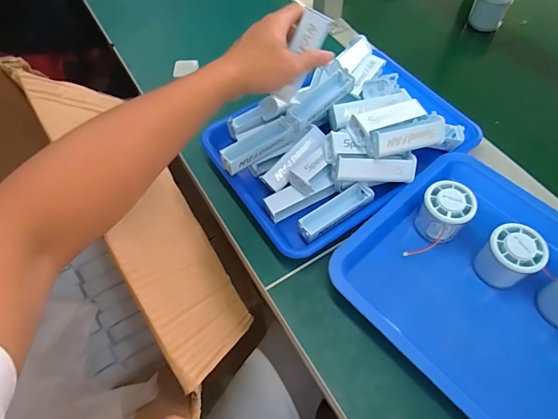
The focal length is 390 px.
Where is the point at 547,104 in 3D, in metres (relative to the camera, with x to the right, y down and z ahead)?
(0.649, -0.253, 0.935)

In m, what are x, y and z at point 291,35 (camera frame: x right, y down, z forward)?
(0.014, -0.194, 0.431)

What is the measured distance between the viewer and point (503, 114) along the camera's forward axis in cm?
101.3

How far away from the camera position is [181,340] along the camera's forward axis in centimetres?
35.9

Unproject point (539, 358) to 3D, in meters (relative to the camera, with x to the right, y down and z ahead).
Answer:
(0.290, 0.166, 0.432)

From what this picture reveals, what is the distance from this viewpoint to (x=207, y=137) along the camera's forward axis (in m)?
0.554

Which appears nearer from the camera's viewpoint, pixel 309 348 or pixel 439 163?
pixel 309 348

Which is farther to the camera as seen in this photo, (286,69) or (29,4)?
(29,4)

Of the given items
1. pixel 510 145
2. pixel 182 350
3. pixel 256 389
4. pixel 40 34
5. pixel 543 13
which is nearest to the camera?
pixel 182 350

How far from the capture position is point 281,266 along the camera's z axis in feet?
1.564

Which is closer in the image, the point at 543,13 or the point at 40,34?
the point at 543,13

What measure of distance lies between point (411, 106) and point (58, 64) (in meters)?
1.199

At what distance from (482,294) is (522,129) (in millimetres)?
707

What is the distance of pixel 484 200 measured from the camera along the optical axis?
1.647 ft

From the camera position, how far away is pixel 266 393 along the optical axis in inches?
21.91

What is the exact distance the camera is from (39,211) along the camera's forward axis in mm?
263

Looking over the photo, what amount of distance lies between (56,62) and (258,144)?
1.066 meters

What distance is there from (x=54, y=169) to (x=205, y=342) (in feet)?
0.700

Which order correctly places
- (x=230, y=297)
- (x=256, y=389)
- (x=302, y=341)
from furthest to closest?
1. (x=256, y=389)
2. (x=230, y=297)
3. (x=302, y=341)

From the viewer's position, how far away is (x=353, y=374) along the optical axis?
41.4 cm

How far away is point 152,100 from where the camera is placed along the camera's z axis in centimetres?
32.6

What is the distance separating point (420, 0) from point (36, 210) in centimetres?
110.2

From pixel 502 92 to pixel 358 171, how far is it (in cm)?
75.3
